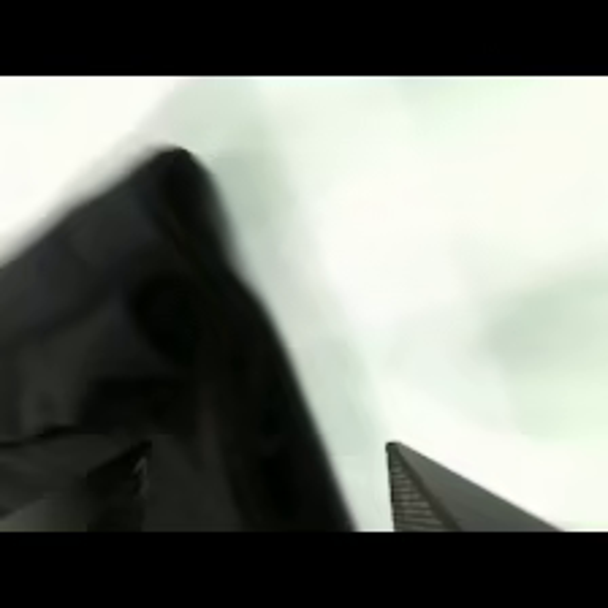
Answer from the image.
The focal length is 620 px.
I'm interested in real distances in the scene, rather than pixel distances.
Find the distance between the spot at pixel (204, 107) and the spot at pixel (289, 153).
roughly 3.5 centimeters
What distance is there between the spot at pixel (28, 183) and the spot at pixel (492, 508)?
roughly 24.0 centimeters
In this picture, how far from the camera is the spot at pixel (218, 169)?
roughly 20.7 centimeters
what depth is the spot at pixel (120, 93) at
roughly 22.2 centimeters
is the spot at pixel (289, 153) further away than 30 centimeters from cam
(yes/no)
no
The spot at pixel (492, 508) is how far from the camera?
roughly 14.2 centimeters
